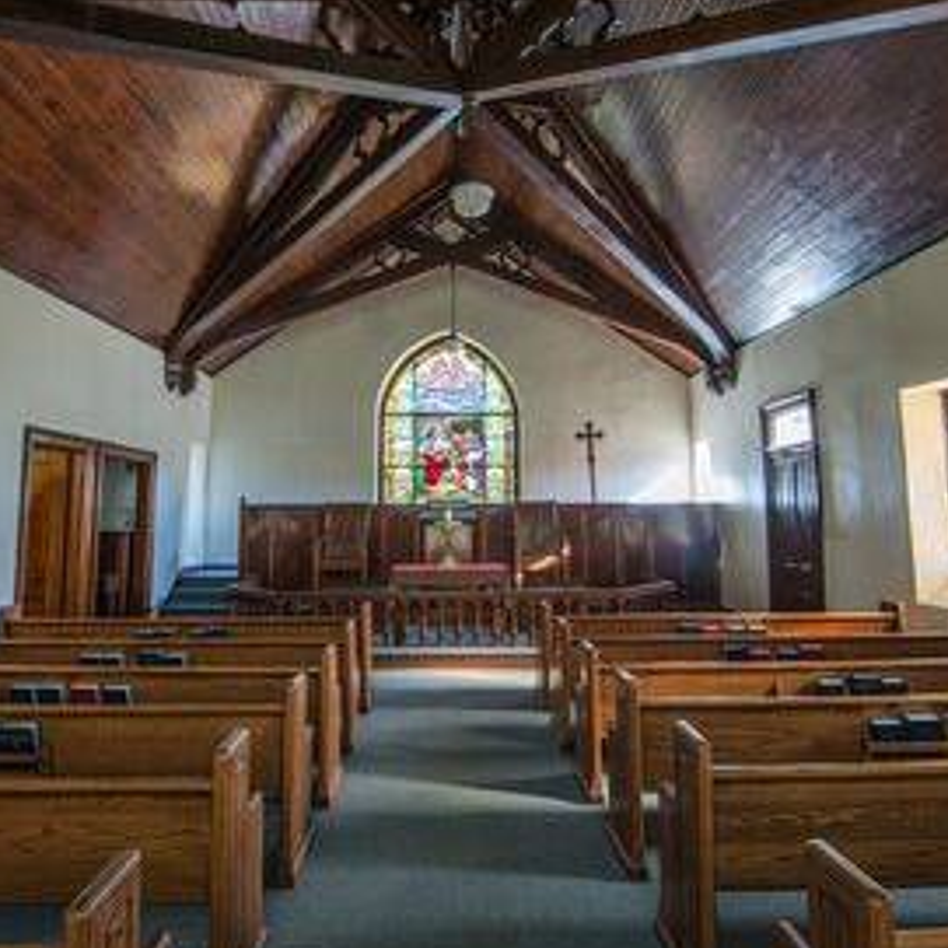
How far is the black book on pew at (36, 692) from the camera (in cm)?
312.5
